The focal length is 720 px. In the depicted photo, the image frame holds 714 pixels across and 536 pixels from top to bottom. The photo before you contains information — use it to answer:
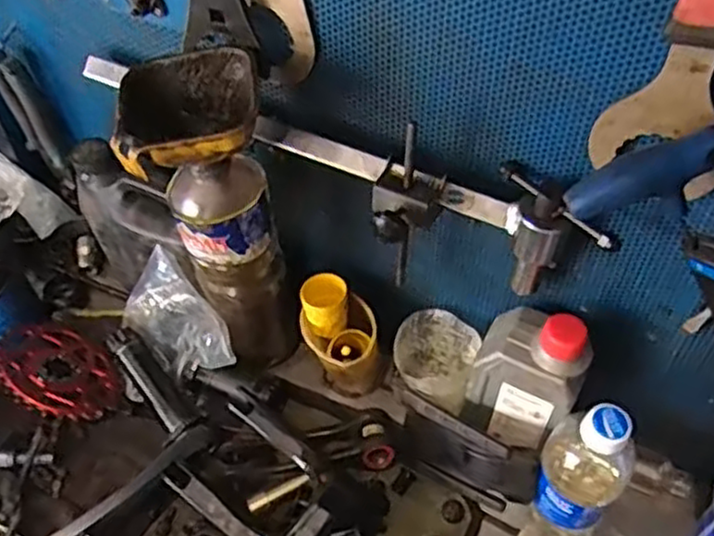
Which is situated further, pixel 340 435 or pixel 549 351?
pixel 340 435

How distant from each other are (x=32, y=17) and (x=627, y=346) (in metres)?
0.58

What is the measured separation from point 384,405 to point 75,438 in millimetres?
282

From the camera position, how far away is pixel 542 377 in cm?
51.6

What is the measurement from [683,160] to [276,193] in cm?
35.1

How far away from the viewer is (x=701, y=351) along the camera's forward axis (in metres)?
0.52

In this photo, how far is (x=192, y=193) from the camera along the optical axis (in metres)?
0.54

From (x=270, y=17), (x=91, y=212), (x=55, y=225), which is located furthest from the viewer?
(x=55, y=225)

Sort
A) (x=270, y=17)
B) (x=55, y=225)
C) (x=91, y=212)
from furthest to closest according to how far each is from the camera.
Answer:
1. (x=55, y=225)
2. (x=91, y=212)
3. (x=270, y=17)

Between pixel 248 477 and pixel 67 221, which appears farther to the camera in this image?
pixel 67 221

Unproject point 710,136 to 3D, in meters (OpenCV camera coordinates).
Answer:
(0.181, -0.067, 0.368)

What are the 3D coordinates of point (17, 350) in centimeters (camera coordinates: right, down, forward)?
(-32.5, 7.9, 68.9)

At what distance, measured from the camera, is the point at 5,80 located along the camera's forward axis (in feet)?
2.21

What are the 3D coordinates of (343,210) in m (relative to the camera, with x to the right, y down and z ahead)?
(-0.011, -0.049, 0.606)

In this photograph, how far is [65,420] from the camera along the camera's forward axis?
657 mm

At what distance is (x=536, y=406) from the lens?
551 mm

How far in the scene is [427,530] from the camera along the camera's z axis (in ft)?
1.96

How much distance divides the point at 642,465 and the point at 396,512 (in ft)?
0.73

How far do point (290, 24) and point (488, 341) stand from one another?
0.906 feet

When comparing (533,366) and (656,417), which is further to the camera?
(656,417)

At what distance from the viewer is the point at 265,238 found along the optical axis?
564 millimetres

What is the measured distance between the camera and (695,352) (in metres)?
0.53

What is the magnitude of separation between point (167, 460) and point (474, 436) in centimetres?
25.5
